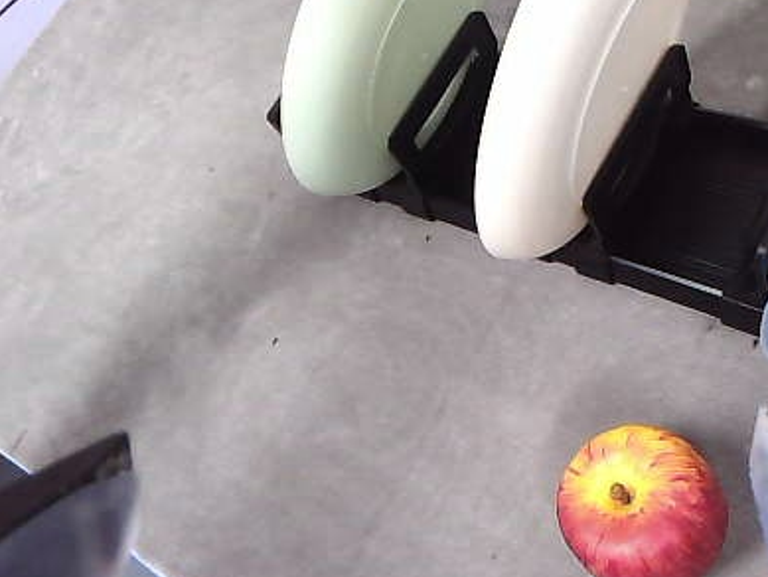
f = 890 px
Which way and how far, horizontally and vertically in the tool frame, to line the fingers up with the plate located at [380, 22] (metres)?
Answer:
left by 0.036 / up by 0.035
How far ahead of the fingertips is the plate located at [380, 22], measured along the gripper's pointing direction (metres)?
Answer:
0.351
